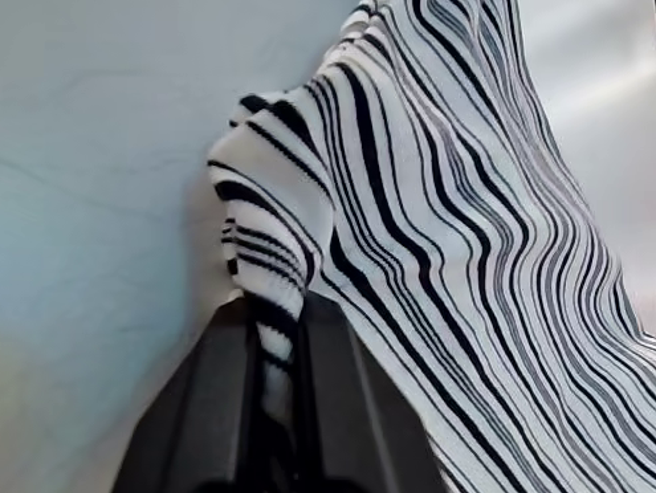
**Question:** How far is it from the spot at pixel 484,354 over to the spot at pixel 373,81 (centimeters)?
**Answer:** 10.2

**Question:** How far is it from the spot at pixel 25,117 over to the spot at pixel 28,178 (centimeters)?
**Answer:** 1.2

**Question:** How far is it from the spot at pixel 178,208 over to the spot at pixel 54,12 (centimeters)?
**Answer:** 4.8

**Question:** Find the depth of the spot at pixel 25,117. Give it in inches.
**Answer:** 2.9

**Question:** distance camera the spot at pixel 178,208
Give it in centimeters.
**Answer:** 9.0

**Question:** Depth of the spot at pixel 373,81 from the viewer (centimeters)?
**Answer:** 12.6

